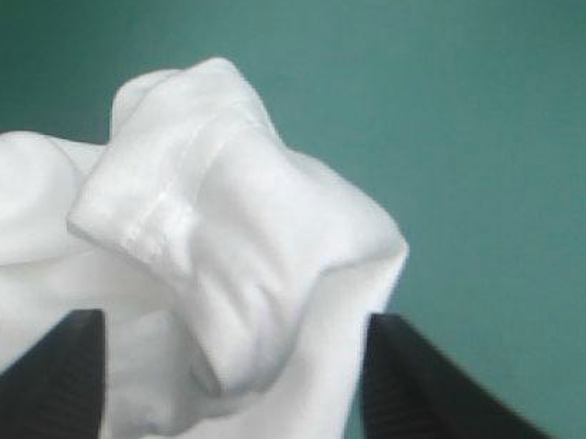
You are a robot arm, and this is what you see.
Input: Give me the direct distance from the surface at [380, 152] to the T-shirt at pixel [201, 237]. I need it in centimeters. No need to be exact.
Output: 10
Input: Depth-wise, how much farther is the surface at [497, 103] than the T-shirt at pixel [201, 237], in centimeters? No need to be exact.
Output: 9
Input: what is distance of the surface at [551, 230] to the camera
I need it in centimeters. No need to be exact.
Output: 23
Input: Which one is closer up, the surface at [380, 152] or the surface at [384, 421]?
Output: surface at [384, 421]
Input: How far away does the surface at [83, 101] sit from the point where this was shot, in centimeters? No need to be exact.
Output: 22
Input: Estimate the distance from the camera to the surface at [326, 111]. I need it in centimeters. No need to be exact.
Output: 23
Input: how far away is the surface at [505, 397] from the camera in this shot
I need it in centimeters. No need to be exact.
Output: 23
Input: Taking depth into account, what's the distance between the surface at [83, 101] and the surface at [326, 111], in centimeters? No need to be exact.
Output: 8
